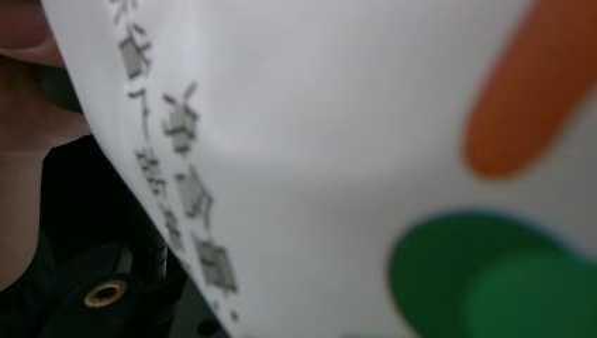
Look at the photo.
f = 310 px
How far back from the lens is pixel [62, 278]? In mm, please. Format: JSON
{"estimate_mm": 252}
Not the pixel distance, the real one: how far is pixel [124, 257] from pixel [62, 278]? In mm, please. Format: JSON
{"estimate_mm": 47}
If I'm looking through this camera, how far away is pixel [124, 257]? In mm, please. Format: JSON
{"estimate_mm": 271}
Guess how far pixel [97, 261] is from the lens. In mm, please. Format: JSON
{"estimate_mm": 263}
